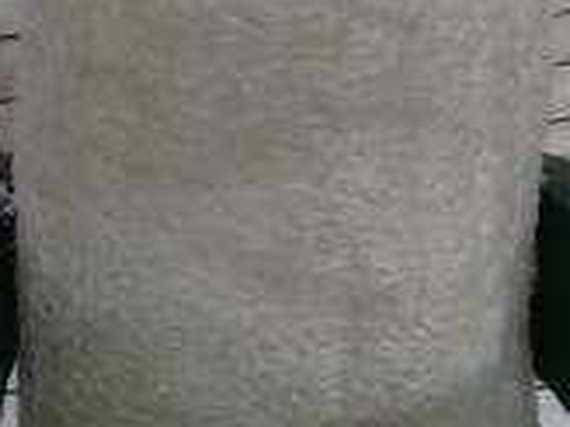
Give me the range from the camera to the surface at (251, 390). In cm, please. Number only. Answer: 7.5
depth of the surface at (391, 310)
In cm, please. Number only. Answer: 7.5
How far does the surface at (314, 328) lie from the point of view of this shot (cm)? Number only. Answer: 7.4
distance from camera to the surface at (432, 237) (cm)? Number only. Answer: 7.6
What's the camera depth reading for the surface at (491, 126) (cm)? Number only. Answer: 7.7
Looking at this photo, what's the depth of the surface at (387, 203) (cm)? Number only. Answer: 7.4
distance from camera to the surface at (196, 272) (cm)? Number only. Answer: 7.3
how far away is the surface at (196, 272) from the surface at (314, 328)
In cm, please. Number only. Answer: 1.2
